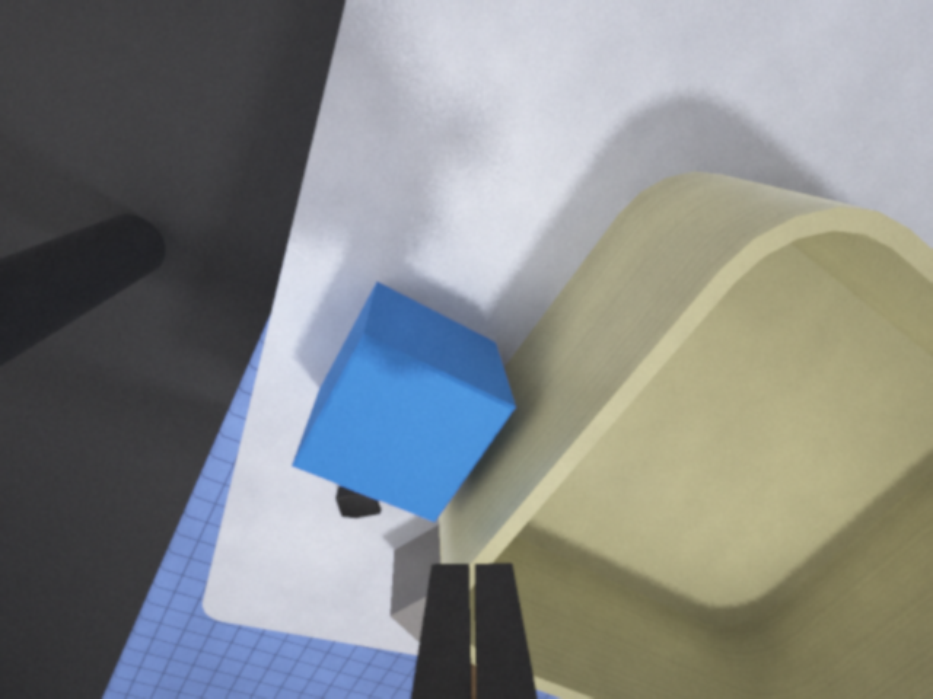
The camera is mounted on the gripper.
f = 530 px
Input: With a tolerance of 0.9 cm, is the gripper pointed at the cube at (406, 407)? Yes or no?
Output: No
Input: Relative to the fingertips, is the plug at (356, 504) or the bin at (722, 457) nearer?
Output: plug
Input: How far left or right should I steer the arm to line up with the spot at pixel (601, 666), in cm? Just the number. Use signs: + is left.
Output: -5.3
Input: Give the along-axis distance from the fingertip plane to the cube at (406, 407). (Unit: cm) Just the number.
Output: 7.0
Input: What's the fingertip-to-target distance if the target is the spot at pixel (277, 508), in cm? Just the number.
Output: 16.8
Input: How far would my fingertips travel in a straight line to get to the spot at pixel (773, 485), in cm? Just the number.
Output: 21.2
